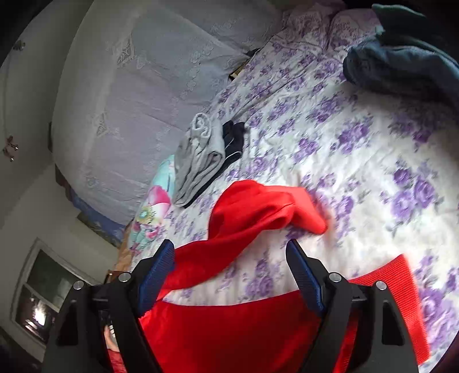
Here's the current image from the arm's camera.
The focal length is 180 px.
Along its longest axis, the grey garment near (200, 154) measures 27.4 cm.
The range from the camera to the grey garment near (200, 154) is 43.2 cm.
